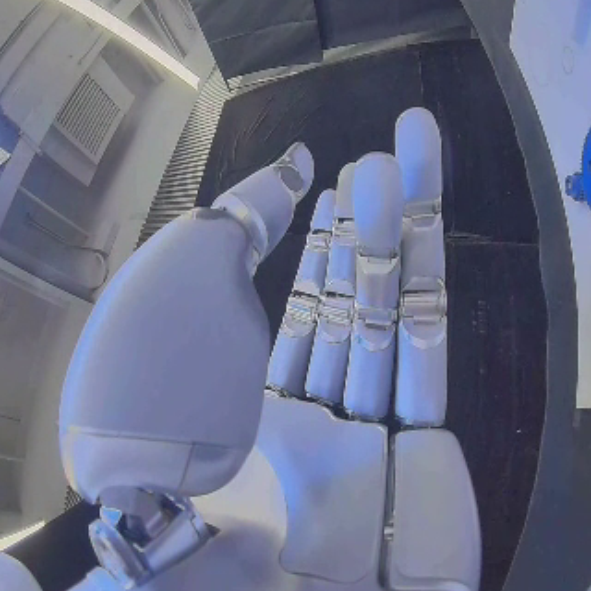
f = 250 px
The distance from the camera to the spot at pixel (207, 150) comes out to 1.25 m.
The depth of the spot at pixel (50, 157) is 1.05 m.
From the viewpoint of this photo, the spot at pixel (385, 72) is 1.01 m away.
From where the picture was taken, the spot at pixel (63, 261) is about 1.26 m away.
The camera sees the spot at pixel (191, 167) at a depth of 1.25 m.
From the lens, the spot at pixel (85, 63) is about 1.01 m away.
In camera coordinates, the spot at pixel (65, 298) has a depth of 1.28 m.
